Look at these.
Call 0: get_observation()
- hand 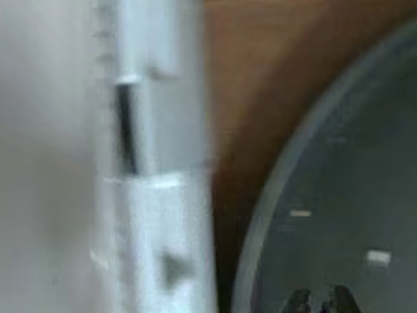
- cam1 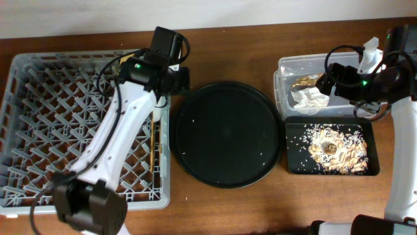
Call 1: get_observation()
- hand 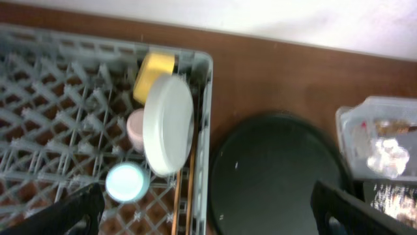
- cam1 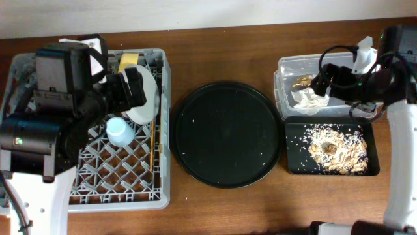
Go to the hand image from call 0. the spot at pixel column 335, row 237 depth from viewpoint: 11.4 inches
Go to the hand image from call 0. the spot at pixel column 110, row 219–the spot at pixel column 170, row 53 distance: 3.0 inches
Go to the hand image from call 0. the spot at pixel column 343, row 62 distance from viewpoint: 11.4 inches
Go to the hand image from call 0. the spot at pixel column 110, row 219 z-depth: 7.9 inches
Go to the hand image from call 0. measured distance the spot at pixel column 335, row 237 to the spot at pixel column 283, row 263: 1.1 inches
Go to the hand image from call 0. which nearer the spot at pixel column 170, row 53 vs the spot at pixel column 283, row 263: the spot at pixel column 170, row 53
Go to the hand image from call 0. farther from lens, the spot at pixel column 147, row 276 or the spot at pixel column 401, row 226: the spot at pixel column 401, row 226
